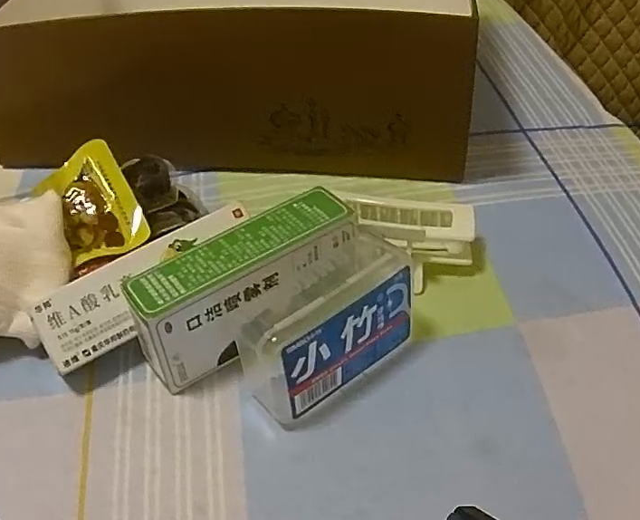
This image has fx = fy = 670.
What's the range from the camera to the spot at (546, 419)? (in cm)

Approximately 30.2 cm

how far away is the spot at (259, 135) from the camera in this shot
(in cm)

Approximately 42.7 cm

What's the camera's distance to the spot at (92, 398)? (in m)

Approximately 0.320 m

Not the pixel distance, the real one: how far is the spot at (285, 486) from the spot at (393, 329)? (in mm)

Approximately 89 mm

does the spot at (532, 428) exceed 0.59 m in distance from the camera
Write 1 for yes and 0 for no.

0

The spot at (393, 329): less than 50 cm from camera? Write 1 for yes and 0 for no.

1

